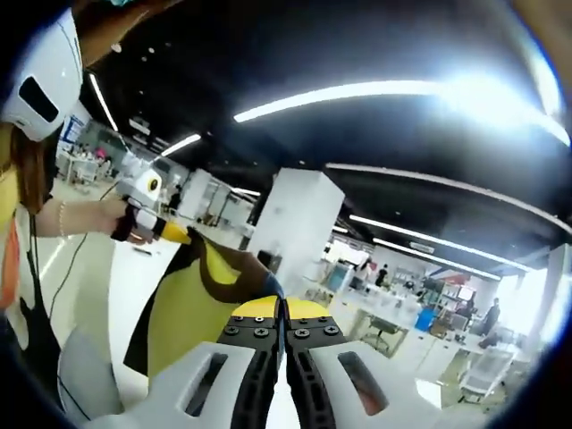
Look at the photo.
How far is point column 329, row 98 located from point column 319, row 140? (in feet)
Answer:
4.1 feet
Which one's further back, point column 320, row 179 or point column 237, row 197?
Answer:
Point column 237, row 197
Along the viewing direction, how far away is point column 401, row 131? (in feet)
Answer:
6.0 feet
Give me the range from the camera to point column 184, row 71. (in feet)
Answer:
6.7 feet
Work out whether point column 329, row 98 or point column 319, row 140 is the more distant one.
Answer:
Point column 319, row 140
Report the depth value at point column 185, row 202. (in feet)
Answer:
18.4 feet
